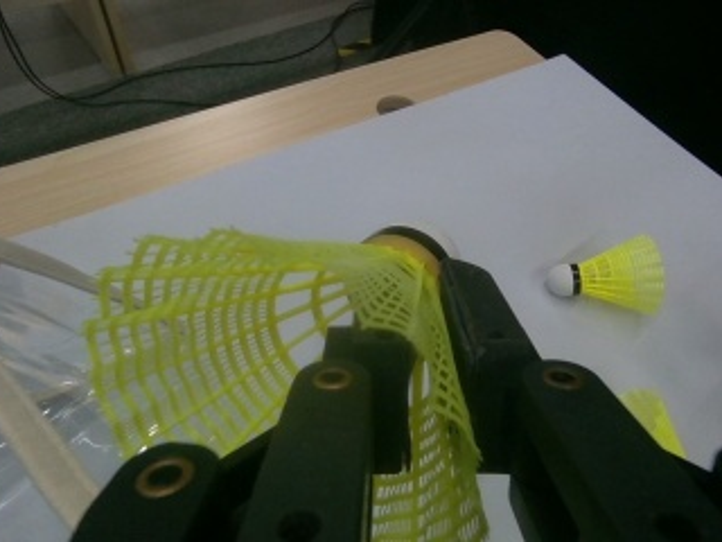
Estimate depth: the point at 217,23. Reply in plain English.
The camera is 171 centimetres from the point at 217,23.
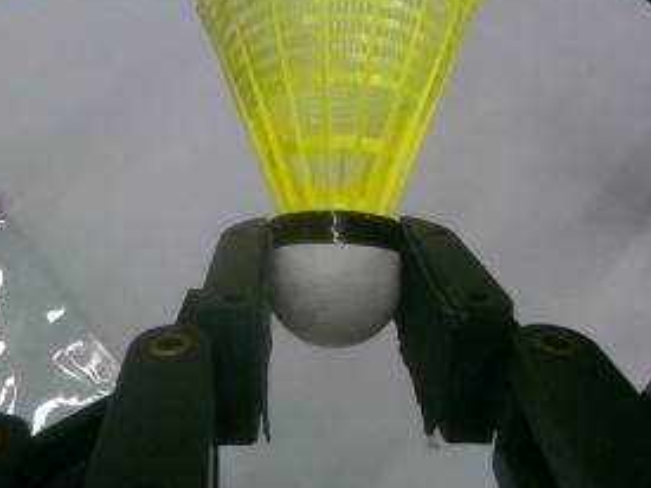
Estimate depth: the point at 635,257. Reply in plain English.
The camera is 41 centimetres from the point at 635,257.
